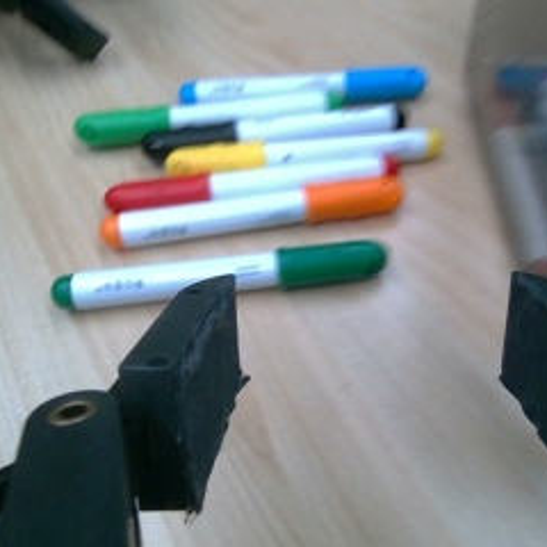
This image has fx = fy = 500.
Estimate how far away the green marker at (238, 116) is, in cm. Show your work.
Actual span: about 13.3 cm
Edges: (76, 132), (341, 106)
Span in pixels = sqrt((341 - 76)^2 + (132 - 106)^2) = 266 px
Distance from the camera = focal length * actual span / span in pixels = 500 * 13.3 / 266 = 25.0 cm
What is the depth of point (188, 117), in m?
0.248
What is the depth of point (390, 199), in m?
0.228
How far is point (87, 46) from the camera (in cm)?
27.8
